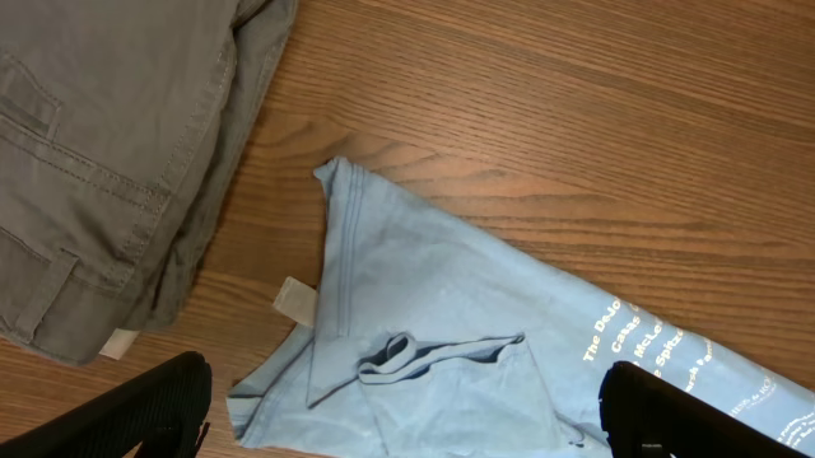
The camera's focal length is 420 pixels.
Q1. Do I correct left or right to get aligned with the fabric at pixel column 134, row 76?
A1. left

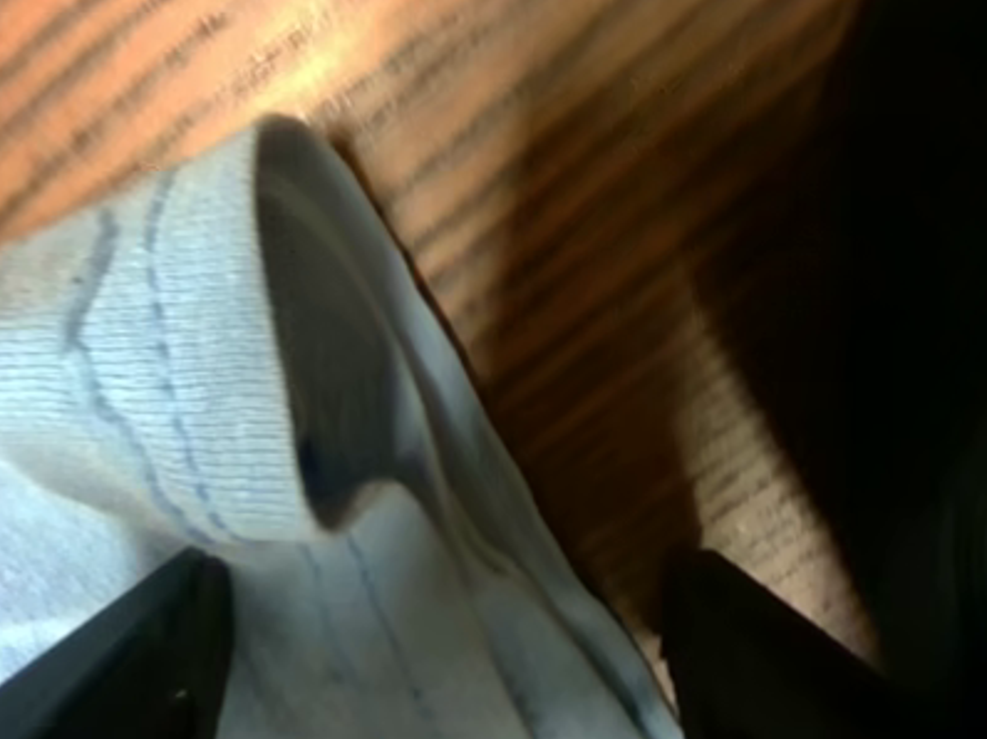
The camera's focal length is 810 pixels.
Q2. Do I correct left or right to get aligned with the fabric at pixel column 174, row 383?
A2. left

